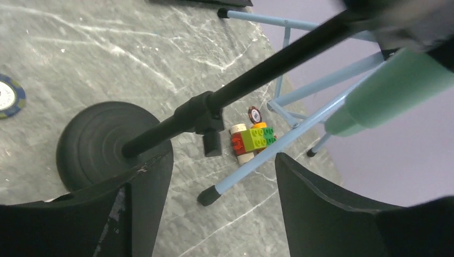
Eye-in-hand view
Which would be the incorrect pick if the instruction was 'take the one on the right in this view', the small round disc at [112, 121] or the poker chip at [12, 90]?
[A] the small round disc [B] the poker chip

[B]

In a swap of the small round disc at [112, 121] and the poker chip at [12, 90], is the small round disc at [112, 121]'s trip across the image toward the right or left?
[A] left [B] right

[A]

